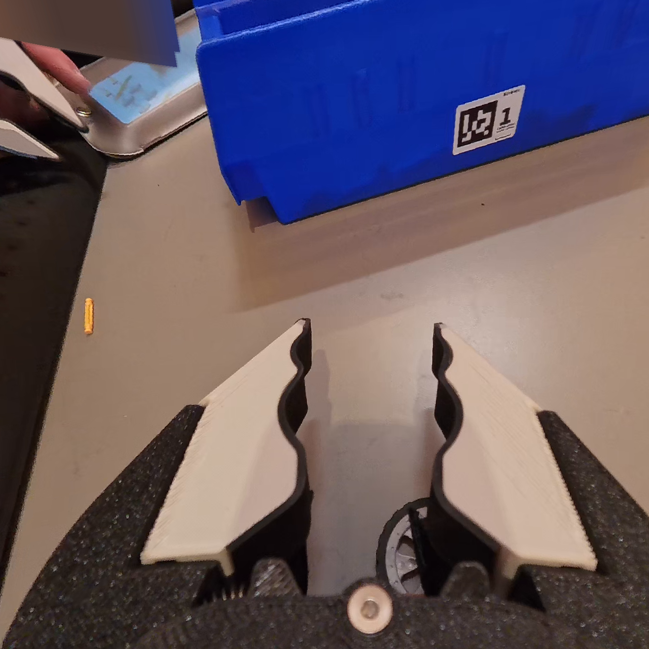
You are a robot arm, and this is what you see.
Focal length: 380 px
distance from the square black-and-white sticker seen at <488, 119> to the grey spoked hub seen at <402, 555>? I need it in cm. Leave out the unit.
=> 23.5
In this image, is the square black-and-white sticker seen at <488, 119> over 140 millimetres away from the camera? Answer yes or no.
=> yes
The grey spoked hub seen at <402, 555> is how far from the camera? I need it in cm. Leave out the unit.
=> 13.4
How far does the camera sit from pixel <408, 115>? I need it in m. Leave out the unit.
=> 0.212
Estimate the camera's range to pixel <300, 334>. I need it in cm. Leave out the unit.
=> 12.6
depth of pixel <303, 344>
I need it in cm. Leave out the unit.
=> 12.6
